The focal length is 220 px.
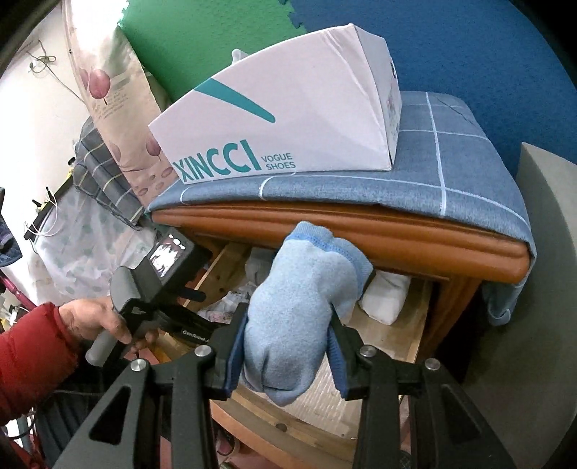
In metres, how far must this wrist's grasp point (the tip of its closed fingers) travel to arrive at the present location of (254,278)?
0.27

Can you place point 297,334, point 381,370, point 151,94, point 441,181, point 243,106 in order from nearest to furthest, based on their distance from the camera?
point 381,370 → point 297,334 → point 441,181 → point 243,106 → point 151,94

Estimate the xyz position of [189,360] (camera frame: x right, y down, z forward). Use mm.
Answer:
(-35, 42, 69)

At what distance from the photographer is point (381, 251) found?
0.13 metres

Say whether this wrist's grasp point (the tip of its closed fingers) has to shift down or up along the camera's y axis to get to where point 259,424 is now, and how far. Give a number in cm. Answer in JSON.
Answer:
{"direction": "down", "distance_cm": 13.8}

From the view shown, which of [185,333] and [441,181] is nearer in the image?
[441,181]

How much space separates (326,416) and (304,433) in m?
0.07

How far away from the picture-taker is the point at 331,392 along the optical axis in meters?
0.25

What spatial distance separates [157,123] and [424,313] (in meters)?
0.41

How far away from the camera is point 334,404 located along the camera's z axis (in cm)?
23.6

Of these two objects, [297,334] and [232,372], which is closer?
[232,372]

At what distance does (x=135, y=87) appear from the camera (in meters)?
0.49

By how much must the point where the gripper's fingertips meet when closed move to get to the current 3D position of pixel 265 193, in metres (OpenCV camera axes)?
(-0.015, -0.078, 0.035)

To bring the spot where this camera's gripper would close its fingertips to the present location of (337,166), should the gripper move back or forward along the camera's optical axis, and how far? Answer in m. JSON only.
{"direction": "forward", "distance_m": 0.038}

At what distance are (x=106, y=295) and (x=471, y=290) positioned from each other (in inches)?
55.19

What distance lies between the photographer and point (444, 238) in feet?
0.34

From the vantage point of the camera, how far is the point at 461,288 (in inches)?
5.89

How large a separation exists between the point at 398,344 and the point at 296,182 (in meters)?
0.26

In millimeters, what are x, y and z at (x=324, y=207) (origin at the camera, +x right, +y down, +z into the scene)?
(27, -28, 147)

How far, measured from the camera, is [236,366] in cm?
7.9

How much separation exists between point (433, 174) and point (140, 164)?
85.2cm

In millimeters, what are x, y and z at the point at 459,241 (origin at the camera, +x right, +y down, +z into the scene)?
(100, -4, 98)

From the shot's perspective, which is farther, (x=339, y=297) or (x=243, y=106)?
(x=243, y=106)

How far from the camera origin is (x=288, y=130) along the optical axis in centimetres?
16.2

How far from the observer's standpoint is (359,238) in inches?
5.36

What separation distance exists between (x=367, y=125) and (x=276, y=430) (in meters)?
0.28

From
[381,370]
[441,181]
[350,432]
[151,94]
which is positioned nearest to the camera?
[381,370]
